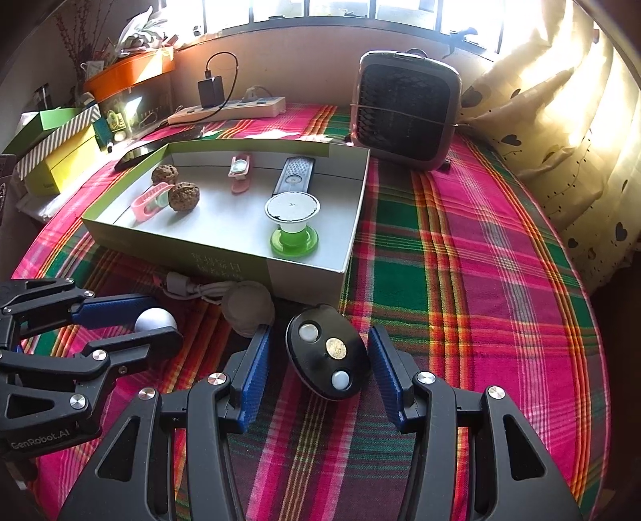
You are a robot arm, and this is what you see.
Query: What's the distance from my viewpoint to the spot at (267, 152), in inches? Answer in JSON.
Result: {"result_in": 8.7}
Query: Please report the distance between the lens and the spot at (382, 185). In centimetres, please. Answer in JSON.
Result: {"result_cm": 22.4}
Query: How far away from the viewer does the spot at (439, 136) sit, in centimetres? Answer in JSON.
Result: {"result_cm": 20.4}
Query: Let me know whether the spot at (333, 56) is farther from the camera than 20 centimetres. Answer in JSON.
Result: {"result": true}
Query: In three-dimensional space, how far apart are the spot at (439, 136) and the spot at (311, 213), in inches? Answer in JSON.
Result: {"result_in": 6.9}
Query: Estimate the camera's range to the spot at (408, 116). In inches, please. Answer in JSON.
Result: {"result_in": 8.1}
